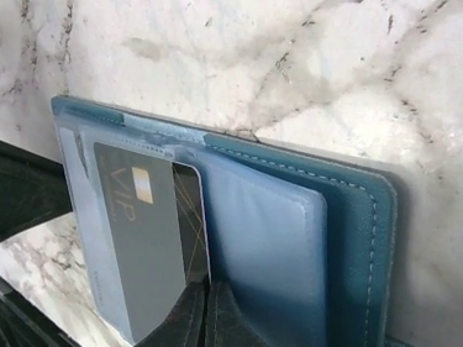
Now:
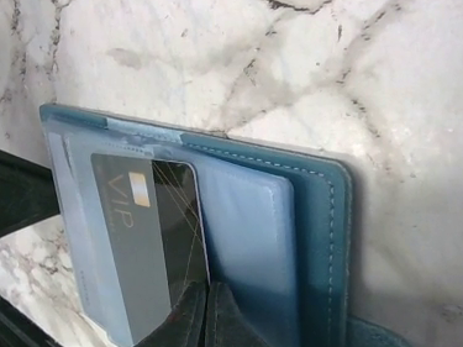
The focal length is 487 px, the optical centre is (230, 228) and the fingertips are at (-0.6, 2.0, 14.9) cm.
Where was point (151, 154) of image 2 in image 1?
[171, 156]
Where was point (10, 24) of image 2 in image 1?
[20, 10]
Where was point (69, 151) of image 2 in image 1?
[84, 148]
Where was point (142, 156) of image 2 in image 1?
[162, 156]
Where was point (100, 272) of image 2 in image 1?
[115, 273]
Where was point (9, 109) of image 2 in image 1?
[19, 100]
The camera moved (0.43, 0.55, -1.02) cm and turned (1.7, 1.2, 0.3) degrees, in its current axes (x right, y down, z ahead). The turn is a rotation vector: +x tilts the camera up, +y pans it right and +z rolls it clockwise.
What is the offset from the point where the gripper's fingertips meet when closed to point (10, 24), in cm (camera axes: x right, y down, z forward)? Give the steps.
Match in image 1: (20, 10)
Lens distortion: small
Without the rotation = (20, 10) rotated by (-1.7, -1.2, -0.3) degrees = (9, 26)
Parallax in y = 26 - 24 = 2 px, too small to triangulate
Depth ≈ 20.8 cm
Right of the camera ≈ -9.5 cm
Down from the camera ≈ -8.9 cm
Offset = (right, down, depth) - fingertips = (-9.5, -8.9, 20.8) - (-0.6, 2.0, 14.9) = (-8.9, -10.9, 5.9) cm
Would the fingertips close on that exact spot? no
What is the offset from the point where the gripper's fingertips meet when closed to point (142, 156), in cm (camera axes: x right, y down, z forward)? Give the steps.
Match in image 1: (162, 156)
Lens distortion: small
Without the rotation = (162, 156) rotated by (-1.7, -1.2, -0.3) degrees = (152, 171)
Parallax in y = 171 - 156 = 15 px
Pixels from centre = 171 - 228 = -57 px
Depth = (focal length · move down - pixels from centre · move ahead) / parallax = (487 · 0.55 - (-57) · (-1.02)) / 15 = (267.85 - 58.14) / 15 = 209.71 / 15 = 14.0 cm
Right of the camera = (x - centre x) · depth / focal length = (142 - 230) · 14.0 / 487 = -2.5 cm
Down from the camera = (y - centre y) · depth / focal length = (156 - 228) · 14.0 / 487 = -2.1 cm
Offset = (right, down, depth) - fingertips = (-2.5, -2.1, 14.0) - (-0.6, 2.0, 14.9) = (-1.9, -4.1, -0.9) cm
Would the fingertips close on that exact spot? no
